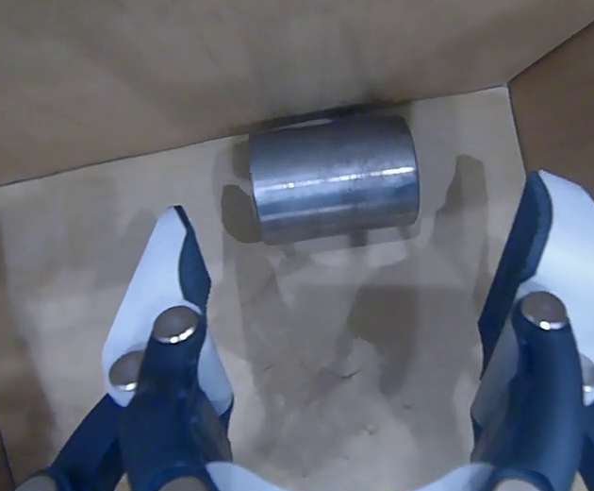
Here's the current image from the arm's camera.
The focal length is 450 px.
Prompt: Estimate, in the real 3D scene, the distance from pixel (217,220) to pixel (241,387). Roughly is fine. Say it as you would aloud.
Response: Six centimetres.

Prompt: Estimate the distance from the camera to pixel (478,359). Roughly is fine. Say it as you would aloud.
Response: Eighteen centimetres.

Prompt: Point to the metal cylinder.
Response: (333,187)

